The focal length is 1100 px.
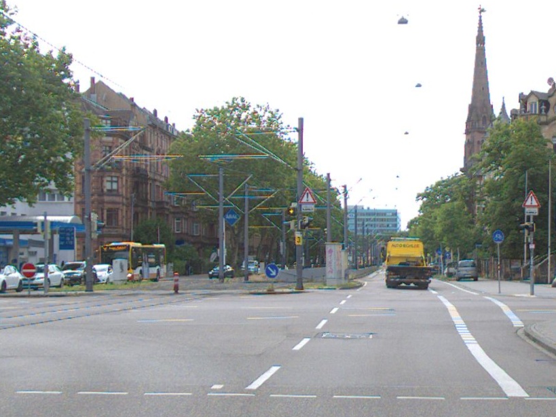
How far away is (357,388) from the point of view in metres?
12.9

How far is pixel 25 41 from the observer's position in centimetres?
7697

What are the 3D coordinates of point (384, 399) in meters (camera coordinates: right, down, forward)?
(1.15, 1.98, 11.82)

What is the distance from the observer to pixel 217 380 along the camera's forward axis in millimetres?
13659

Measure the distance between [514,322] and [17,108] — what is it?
181 feet

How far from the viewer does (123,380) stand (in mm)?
13596

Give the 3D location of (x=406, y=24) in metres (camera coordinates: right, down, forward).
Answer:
(4.36, -5.96, 37.14)

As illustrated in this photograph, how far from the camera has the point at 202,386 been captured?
42.8 ft

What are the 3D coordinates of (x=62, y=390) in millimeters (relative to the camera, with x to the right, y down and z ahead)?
(-2391, 1940, 12577)

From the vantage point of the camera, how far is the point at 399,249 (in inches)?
2599

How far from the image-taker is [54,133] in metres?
79.1

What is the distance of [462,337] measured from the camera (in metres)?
22.1

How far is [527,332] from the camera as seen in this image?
23.3 meters
